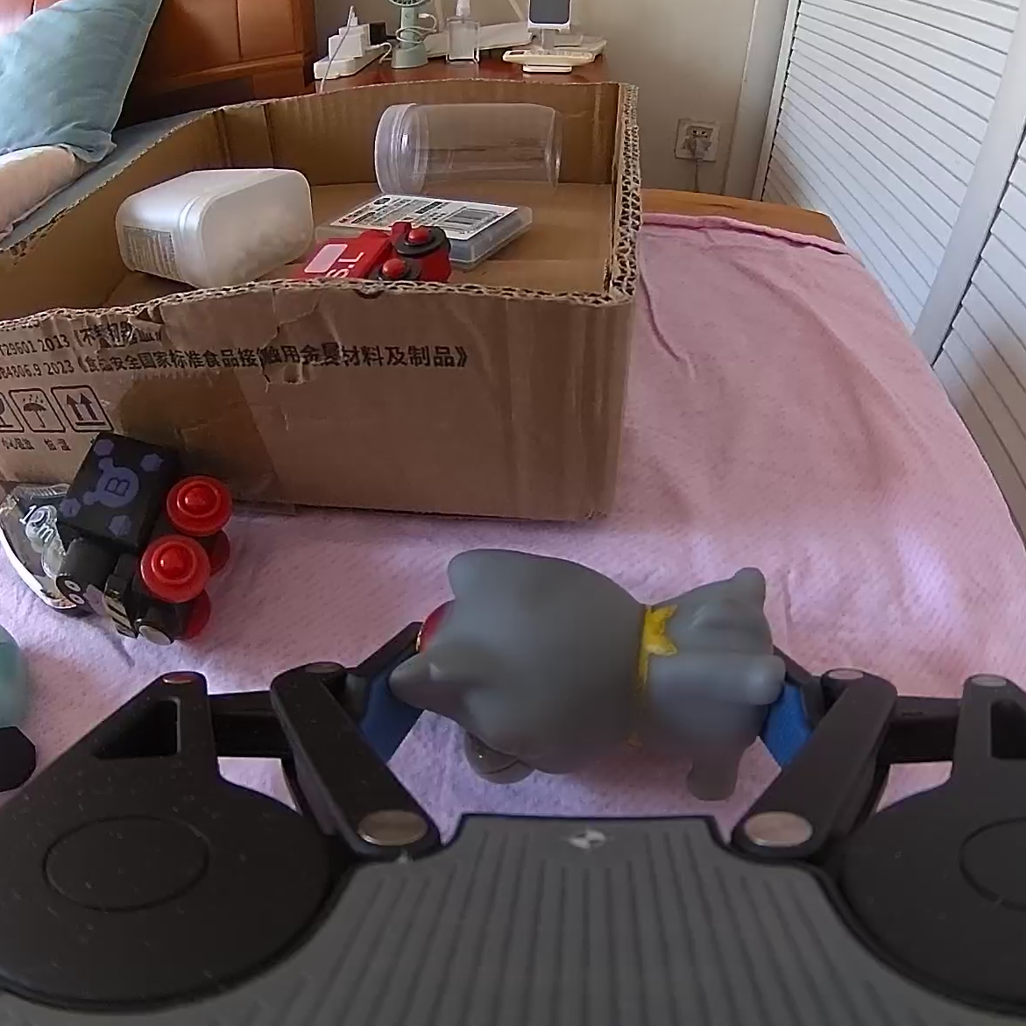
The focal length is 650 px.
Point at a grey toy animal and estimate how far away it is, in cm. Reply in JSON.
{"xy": [553, 668], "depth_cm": 10.7}
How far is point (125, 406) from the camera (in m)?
0.154
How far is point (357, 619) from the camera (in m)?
0.166
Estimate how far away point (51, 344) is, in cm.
13.6
